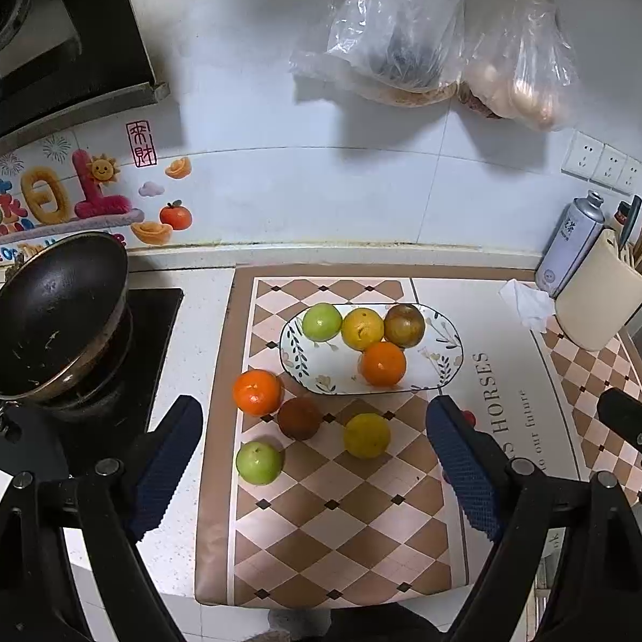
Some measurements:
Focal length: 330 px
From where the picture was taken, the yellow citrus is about 445 mm away.
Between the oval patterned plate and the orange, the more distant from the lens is the oval patterned plate.
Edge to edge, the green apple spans 60 mm.
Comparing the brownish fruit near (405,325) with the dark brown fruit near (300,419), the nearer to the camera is the dark brown fruit.
